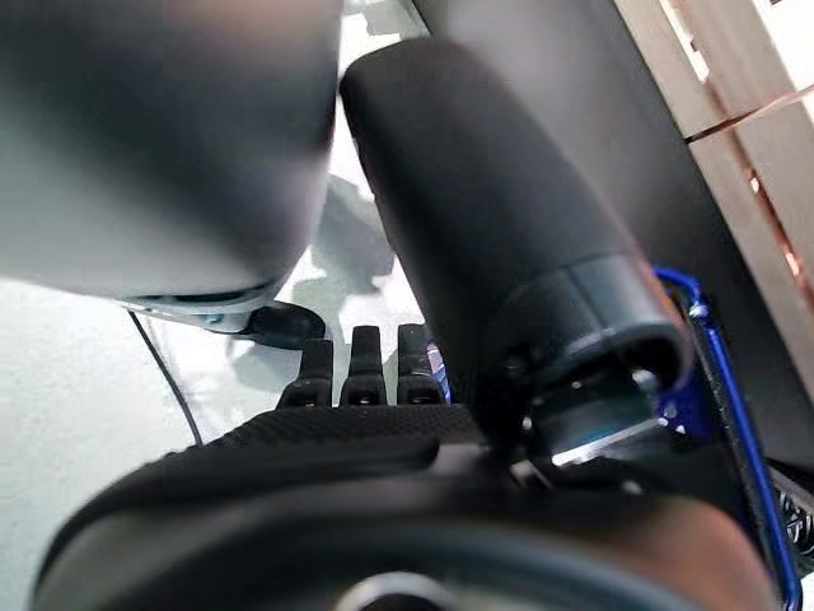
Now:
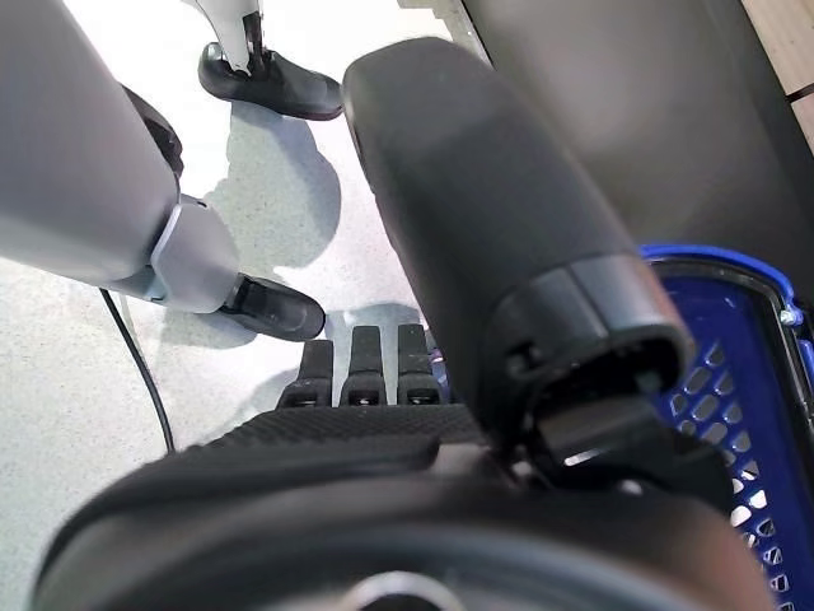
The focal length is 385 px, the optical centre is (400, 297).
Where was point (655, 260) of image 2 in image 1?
hidden
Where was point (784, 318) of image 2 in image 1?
[692, 313]
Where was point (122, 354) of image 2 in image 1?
[153, 371]
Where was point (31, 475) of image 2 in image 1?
[88, 479]
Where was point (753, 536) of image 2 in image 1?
hidden
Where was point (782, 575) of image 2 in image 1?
hidden
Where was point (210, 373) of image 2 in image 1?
[230, 381]
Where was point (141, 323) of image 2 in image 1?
[167, 344]
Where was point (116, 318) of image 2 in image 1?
[144, 341]
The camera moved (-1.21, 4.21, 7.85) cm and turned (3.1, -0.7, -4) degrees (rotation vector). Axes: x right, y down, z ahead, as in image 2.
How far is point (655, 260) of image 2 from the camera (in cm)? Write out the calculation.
Match in image 1: hidden, so can't triangulate
Estimated depth ≈ 26.7 cm
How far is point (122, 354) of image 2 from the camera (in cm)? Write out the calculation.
Match in image 1: (153, 371)
Lens distortion: small
Corrected for the turn = (153, 371) rotated by (-3.1, 0.7, 4) degrees = (152, 375)
Parallax in x = 152 - 122 = 30 px
Pixels from centre = 152 - 400 = -248 px
Depth = (focal length × move right - pixels from centre × move ahead) / parallax = (385 × (-1.21) - (-248) × 7.85) / 30 = (-465.85 - (-1946.8)) / 30 = 1480.95 / 30 = 49.4 cm
